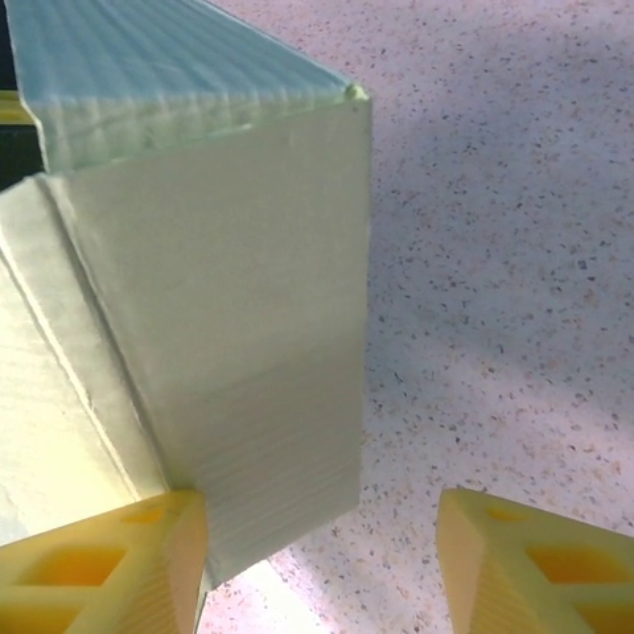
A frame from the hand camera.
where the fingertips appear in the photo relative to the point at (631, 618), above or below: Above.
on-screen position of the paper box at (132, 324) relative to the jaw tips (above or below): Above.
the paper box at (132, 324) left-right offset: Left 2.6 centimetres.
